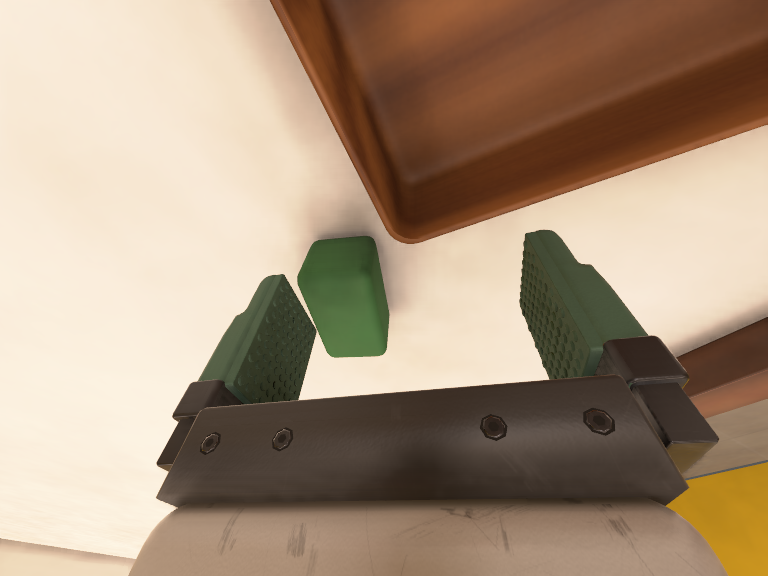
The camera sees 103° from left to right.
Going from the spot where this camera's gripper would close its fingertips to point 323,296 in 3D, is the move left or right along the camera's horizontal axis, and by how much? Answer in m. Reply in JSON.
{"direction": "left", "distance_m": 0.040}

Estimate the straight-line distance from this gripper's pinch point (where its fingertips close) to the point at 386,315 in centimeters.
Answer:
7.1

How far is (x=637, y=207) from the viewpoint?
0.158 m

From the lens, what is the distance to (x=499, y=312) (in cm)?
21.5

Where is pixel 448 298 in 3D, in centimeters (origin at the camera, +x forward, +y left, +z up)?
(20.9, -4.4, -0.7)

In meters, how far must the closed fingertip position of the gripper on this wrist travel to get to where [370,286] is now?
0.031

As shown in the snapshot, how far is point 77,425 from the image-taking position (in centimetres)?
40.3

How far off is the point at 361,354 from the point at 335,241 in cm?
7.1

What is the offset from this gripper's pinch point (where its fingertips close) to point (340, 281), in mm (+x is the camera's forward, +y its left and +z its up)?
(23, 31, 4)

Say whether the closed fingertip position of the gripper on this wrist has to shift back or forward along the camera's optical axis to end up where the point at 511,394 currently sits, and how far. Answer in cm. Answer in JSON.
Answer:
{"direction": "back", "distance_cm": 7.0}

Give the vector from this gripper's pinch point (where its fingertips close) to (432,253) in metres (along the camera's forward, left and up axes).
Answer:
(0.055, -0.021, 0.022)

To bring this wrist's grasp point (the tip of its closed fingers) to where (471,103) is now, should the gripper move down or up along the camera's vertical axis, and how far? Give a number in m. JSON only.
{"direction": "up", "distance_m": 0.079}

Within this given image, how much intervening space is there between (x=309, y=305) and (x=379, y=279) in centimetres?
4.3

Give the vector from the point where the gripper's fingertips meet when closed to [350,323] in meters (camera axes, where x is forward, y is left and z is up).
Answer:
(0.042, 0.028, -0.020)

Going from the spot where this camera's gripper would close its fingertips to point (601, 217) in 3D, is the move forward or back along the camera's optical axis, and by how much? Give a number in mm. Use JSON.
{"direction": "forward", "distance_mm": 32}

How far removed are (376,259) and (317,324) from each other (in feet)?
0.166

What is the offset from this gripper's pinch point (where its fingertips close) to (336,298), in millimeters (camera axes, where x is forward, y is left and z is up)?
(30, 34, -5)

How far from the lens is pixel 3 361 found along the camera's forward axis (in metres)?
0.307

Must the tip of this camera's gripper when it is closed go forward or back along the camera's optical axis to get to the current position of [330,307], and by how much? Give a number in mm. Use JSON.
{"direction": "forward", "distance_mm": 35}

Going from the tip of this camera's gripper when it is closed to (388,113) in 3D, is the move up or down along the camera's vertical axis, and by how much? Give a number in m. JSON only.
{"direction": "up", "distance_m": 0.078}
